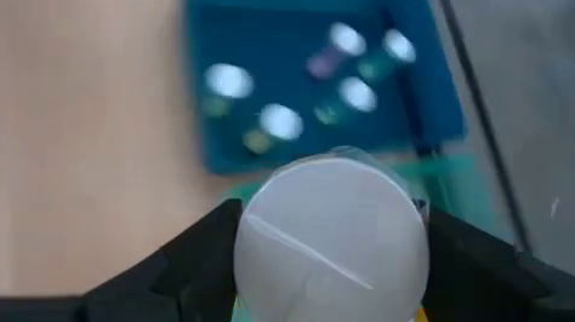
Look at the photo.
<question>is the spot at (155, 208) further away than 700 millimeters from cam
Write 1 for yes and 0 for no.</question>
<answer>0</answer>
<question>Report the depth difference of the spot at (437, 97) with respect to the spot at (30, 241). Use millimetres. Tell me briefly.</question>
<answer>About 153 millimeters further away.</answer>
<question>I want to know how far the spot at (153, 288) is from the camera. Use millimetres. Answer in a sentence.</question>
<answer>The spot at (153, 288) sits about 61 millimeters away.</answer>
